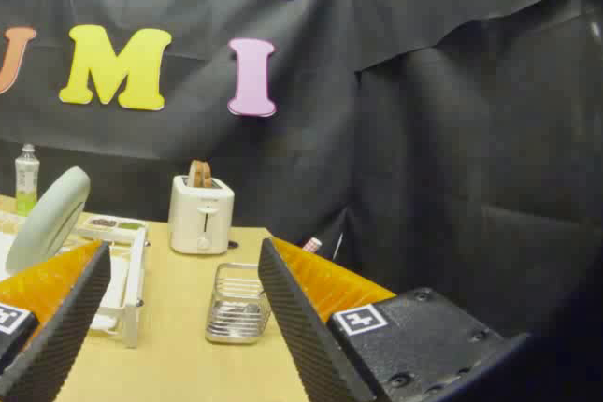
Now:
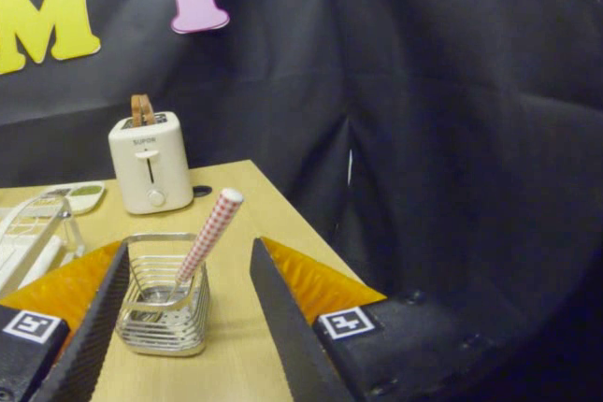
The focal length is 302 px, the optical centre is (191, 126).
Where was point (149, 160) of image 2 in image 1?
[207, 215]
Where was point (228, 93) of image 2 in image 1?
[256, 170]
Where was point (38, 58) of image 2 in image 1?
[105, 99]
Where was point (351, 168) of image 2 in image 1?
[338, 247]
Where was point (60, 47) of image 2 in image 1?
[127, 95]
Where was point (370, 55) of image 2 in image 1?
[380, 159]
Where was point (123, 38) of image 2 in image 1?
[184, 104]
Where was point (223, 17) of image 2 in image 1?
[271, 107]
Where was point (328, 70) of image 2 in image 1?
[341, 164]
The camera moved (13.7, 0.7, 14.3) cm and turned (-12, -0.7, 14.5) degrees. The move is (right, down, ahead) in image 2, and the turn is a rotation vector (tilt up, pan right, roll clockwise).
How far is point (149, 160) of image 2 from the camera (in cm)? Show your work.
In image 1: (207, 215)
Lens distortion: too large to triangulate
Depth by eye ~ 47.4 cm
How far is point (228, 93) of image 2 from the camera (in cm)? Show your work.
In image 1: (256, 170)
Lens distortion: too large to triangulate
Depth by eye ~ 87.0 cm
